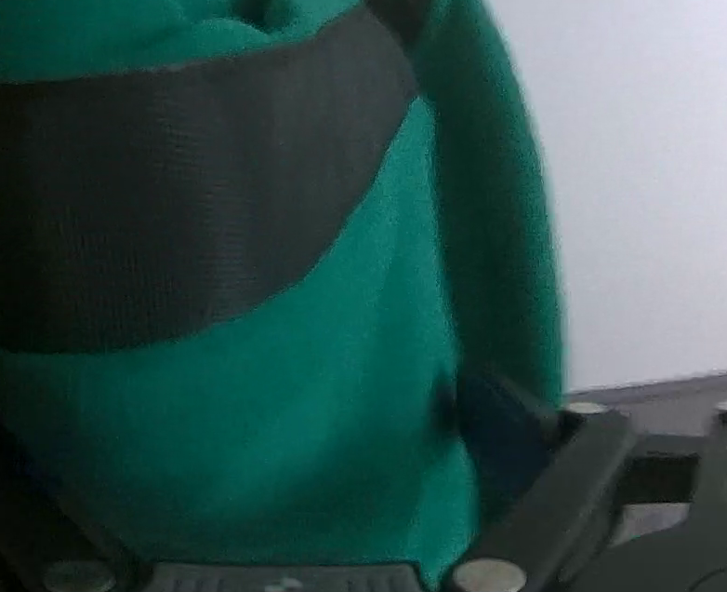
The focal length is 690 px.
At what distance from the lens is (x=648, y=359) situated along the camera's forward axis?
177.3 cm

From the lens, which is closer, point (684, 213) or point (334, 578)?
point (334, 578)

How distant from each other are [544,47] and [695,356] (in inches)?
37.60

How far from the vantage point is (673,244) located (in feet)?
5.15

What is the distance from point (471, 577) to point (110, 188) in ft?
0.19

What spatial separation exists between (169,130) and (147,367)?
0.098ft

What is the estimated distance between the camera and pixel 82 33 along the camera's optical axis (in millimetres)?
73

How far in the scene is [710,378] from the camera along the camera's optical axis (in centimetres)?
178.3

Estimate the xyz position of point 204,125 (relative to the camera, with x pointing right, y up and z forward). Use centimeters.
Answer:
(-1.9, 2.0, 7.8)

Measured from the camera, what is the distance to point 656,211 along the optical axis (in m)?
1.53

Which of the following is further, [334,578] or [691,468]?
[691,468]

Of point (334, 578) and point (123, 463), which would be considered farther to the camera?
point (123, 463)

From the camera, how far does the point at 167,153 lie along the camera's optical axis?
0.250 ft

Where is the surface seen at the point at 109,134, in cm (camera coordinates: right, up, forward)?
(-2.9, 1.8, 7.3)

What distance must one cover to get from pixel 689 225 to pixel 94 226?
5.527 feet

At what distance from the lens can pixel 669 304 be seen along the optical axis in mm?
1666

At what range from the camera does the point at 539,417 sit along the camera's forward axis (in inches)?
4.41
